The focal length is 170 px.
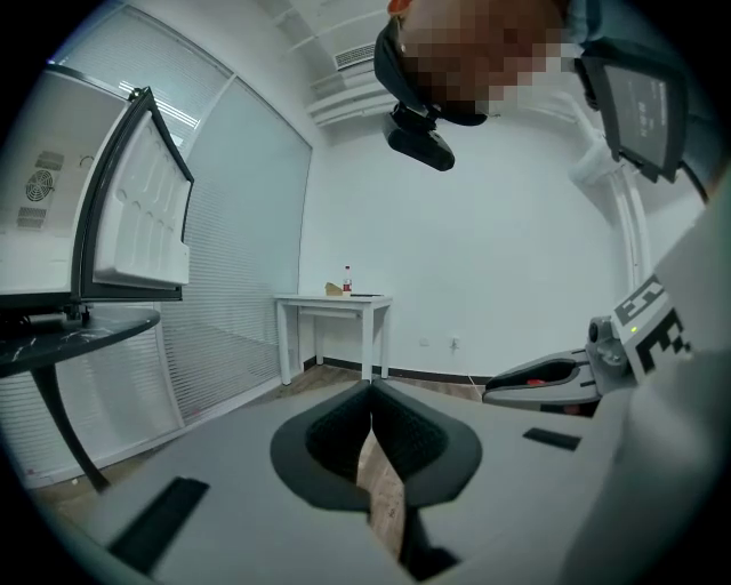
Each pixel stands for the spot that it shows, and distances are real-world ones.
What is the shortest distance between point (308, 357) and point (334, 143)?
2.436 meters

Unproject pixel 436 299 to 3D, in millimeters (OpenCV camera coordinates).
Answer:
(569, 51, 1375)

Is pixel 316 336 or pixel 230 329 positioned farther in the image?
pixel 316 336

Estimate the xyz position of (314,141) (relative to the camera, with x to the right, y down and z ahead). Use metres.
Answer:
(-0.581, -1.654, 1.456)

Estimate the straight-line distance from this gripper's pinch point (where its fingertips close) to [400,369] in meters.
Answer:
1.525

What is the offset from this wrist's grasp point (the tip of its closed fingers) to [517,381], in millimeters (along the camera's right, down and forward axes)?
(144, 36, 21)

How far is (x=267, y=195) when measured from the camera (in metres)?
1.097

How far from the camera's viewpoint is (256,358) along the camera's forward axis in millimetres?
1078

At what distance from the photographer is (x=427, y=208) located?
1.370 metres

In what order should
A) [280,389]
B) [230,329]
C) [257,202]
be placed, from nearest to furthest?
[230,329] < [257,202] < [280,389]

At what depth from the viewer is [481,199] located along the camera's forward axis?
1.228m

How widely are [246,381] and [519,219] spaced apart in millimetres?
2493

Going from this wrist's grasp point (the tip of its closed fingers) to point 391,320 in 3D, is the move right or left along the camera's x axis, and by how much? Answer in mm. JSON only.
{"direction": "right", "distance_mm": 192}

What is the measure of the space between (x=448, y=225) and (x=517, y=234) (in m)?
0.626

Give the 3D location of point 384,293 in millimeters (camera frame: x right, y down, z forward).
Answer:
(139, -6, 1498)

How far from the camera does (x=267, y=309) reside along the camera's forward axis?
1191mm

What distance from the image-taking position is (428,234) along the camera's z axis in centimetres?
137.7

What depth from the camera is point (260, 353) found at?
44.11 inches

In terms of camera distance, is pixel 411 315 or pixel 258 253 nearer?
pixel 258 253

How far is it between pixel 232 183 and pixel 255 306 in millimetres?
843

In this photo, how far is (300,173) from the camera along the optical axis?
4.540 feet

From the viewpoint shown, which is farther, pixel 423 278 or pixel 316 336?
pixel 316 336

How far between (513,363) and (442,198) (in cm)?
157.6

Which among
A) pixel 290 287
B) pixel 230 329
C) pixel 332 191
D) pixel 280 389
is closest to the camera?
pixel 230 329

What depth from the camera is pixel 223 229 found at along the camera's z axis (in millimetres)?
823

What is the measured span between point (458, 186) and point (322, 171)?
1.415 metres

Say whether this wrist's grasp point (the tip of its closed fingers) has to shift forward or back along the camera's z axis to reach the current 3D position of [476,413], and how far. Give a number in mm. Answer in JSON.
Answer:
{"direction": "back", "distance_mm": 54}
